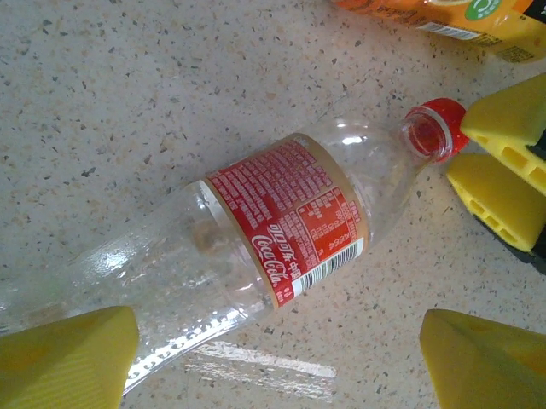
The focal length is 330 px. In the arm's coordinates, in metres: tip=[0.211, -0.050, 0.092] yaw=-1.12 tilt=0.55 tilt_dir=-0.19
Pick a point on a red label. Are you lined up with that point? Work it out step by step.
Red label: pixel (281, 231)
Where the gripper would land: (252, 297)
Gap right in the image: about 0.009 m
Gap up in the image: about 0.025 m
Image right, in the arm's axes = (cos(yaw), sin(yaw)) = (cos(-1.12), sin(-1.12)) = (0.436, -0.900)
Image up, in the arm's axes = (-sin(yaw), cos(yaw)) = (0.900, 0.436)
Move = gap right * image right + gap up * image up = 0.009 * (0.436, -0.900) + 0.025 * (0.900, 0.436) = (0.026, 0.003) m
Target = tip + move = (0.211, -0.050) + (0.026, 0.003) = (0.237, -0.047) m
Length of the move = sqrt(0.026^2 + 0.003^2) = 0.026 m
Lined up (within 0.02 m)? 0.026 >= 0.02, so no
